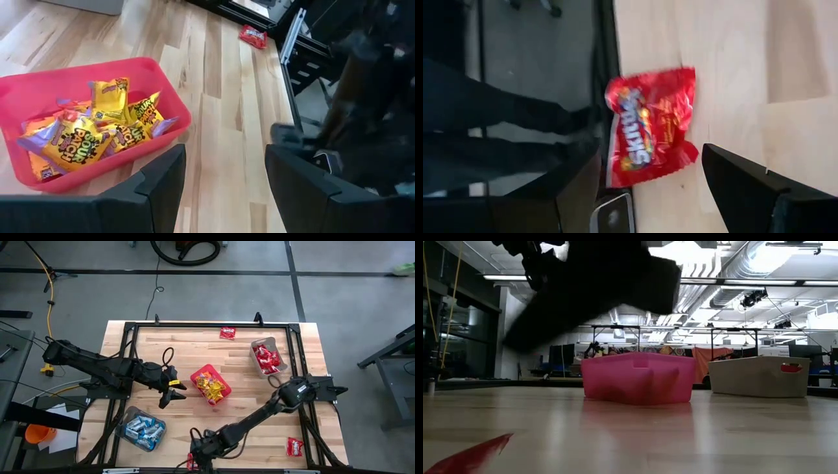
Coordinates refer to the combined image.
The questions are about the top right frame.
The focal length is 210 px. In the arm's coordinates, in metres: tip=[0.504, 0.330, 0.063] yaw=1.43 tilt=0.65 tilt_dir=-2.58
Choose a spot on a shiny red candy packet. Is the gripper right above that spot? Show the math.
Shiny red candy packet: pixel (649, 126)
Spot straight below the gripper: (675, 149)
Offset right in the image ≈ -0.017 m
Offset up in the image ≈ 0.016 m
Image right, in the arm's axes = (cos(yaw), sin(yaw)) = (cos(1.43), sin(1.43)) = (0.140, 0.990)
Image up, in the arm's axes = (-sin(yaw), cos(yaw)) = (-0.990, 0.140)
Move = offset right × image right + offset up × image up = -0.017 × (0.140, 0.990) + 0.016 × (-0.990, 0.140) = (-0.018, -0.015) m
Target = tip + move = (0.504, 0.330) + (-0.018, -0.015) = (0.486, 0.315) m
Distance to move = √((-0.018)² + (-0.015)²) = 0.023 m
Lined up (within 0.02 m)? 0.023 ≥ 0.02, so no
